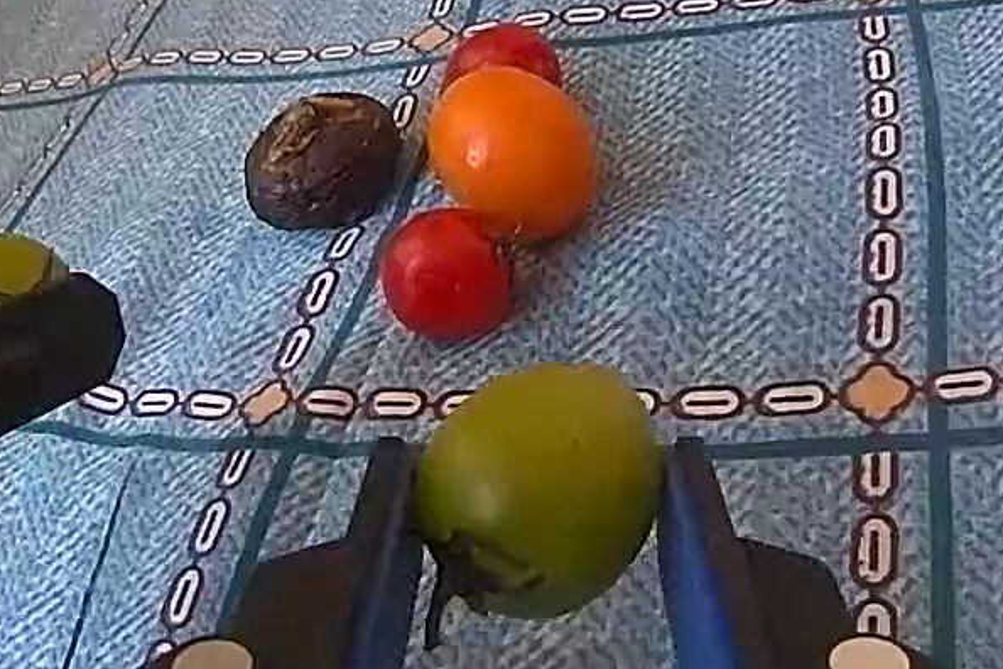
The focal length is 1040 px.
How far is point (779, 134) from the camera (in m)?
0.236
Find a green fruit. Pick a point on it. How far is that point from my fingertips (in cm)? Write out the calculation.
Where the fingertips would meet: at (539, 499), depth ≈ 12.9 cm
Green fruit: at (537, 489), depth ≈ 10.7 cm
Forward = object depth - fingertip depth = 10.7 - 12.9 = -2.2 cm
Right of the fingertips ≈ 0.0 cm
Down from the fingertips ≈ -0.7 cm
Distance = √(forward² + right² + down²) = √((-2.2)² + 0.0² + (-0.7)²) = 2.3 cm
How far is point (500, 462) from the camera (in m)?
0.109
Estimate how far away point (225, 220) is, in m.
0.270
